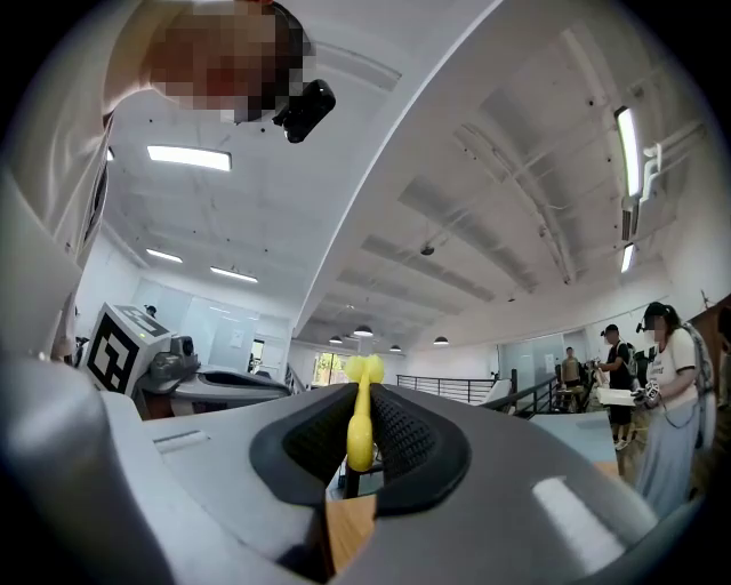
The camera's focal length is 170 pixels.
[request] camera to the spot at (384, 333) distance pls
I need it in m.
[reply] 8.35
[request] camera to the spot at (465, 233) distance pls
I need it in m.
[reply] 2.85
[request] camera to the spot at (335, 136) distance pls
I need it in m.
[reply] 1.69
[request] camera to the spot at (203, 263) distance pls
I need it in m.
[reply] 4.32
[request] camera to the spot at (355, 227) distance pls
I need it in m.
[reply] 1.14
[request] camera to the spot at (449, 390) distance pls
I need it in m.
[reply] 5.88
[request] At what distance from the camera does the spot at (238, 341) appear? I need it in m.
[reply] 4.19
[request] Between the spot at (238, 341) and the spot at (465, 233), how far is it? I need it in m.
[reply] 6.09
